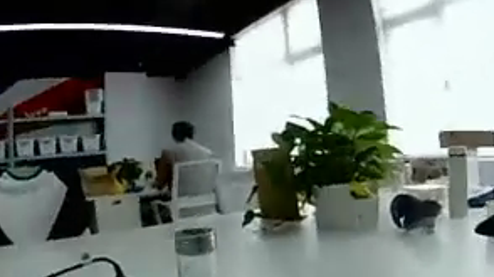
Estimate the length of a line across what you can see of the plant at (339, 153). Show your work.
Actual span ≈ 31.5 cm
Endpoints: (292, 175), (389, 132)
Span in the image = √((389 − 292)² + (175 − 132)²) = 106 px
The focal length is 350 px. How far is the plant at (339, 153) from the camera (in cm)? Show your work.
Depth = focal length × actual span ÷ span in the image = 350 × 31.5 ÷ 106 = 104.0 cm
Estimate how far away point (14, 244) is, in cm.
97.3
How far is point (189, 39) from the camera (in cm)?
492.8
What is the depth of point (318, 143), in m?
0.999
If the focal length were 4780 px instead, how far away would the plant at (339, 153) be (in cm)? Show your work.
Depth = focal length × actual span ÷ span in the image = 4780 × 31.5 ÷ 106 = 1420.5 cm
